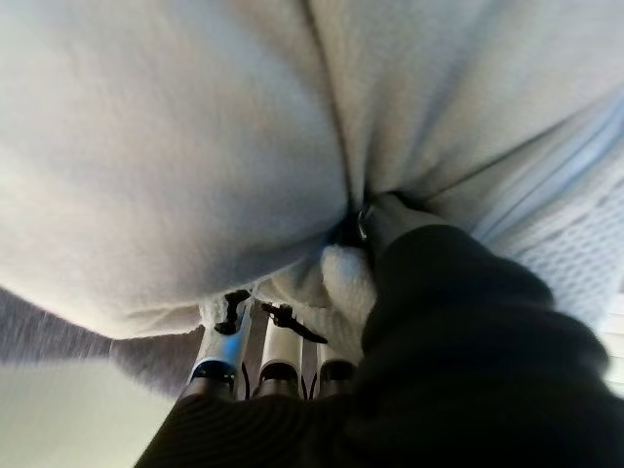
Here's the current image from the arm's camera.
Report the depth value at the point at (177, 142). 6.4 cm
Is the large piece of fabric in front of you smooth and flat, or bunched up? Bunched up, with creases
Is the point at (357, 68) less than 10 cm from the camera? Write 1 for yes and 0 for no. 1
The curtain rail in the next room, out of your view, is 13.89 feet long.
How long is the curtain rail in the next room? 13.89 feet
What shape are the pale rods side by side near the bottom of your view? Long and cylindrical
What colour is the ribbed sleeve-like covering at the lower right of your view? The ribbed covering is black.
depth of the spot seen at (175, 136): 6.4 cm
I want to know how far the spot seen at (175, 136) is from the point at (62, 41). 2.3 cm
